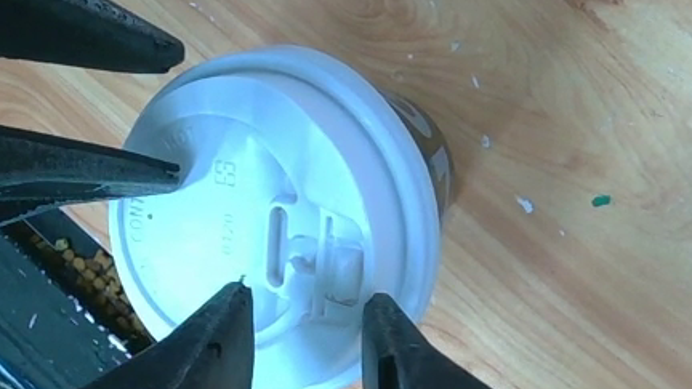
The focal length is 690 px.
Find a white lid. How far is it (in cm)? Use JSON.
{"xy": [298, 213], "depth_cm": 15.7}
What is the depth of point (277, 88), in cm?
15.4
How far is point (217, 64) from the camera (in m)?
0.166
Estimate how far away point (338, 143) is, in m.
0.151
